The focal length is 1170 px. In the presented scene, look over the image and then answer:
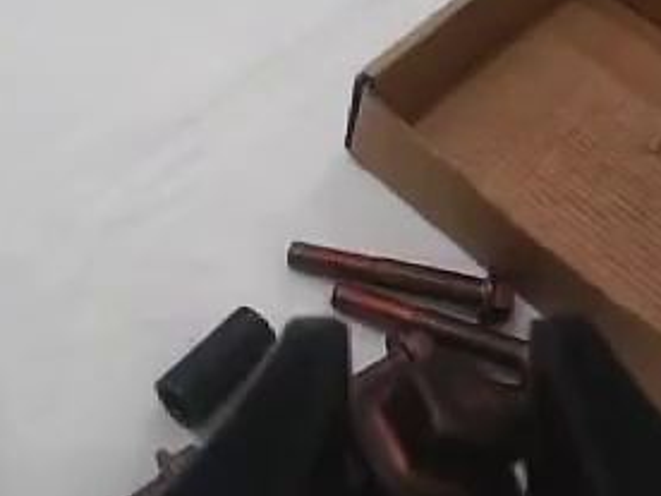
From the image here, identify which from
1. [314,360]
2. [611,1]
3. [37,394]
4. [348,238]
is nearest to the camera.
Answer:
[314,360]

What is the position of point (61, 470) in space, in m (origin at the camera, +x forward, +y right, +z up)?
(0.344, -0.073, -0.059)

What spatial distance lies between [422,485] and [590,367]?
18mm

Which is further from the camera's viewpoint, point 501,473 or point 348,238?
point 348,238

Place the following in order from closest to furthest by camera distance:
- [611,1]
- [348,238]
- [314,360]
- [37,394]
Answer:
[314,360] → [37,394] → [348,238] → [611,1]

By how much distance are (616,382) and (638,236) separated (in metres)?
0.319

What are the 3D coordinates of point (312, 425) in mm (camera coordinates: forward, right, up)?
(96, -1, -14)

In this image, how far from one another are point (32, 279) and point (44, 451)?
5.6cm

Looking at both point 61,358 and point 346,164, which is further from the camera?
point 346,164

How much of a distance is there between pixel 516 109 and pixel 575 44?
47mm

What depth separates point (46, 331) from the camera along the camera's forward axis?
1.202ft

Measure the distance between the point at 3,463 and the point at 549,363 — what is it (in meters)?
0.265

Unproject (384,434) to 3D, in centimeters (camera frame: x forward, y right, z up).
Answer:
(10.9, 0.5, -1.6)

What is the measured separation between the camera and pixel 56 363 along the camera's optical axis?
361mm

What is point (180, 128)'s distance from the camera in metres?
0.414

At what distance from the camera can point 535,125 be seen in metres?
0.432

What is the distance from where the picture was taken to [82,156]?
40.2 cm

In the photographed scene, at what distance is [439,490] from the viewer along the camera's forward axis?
10.9 cm

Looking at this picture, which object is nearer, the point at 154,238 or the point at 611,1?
the point at 154,238

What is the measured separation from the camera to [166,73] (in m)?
0.427

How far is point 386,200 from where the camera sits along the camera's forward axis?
16.03 inches

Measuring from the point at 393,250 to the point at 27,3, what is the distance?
16.5 cm

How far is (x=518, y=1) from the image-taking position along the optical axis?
44.1 cm
